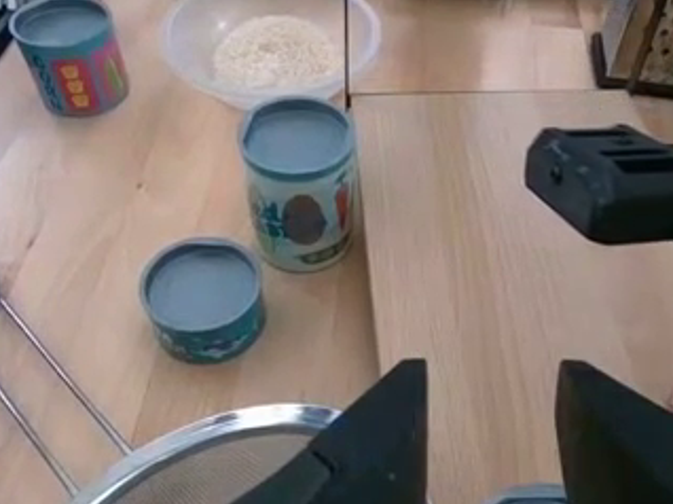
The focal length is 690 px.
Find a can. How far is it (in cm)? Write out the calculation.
Position in the image: (60, 24)
Endpoints: (30, 70), (114, 42)
Size in the image = √((114 − 30)² + (70 − 42)²) = 89 px
Actual size ≈ 5.9 cm
Distance from the camera = focal length × actual size ÷ size in the image = 690 × 5.9 ÷ 89 = 45.7 cm
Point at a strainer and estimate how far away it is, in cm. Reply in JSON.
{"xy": [183, 477], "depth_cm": 31.6}
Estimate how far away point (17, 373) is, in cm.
36.4
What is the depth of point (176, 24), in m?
0.496
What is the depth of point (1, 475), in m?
0.329
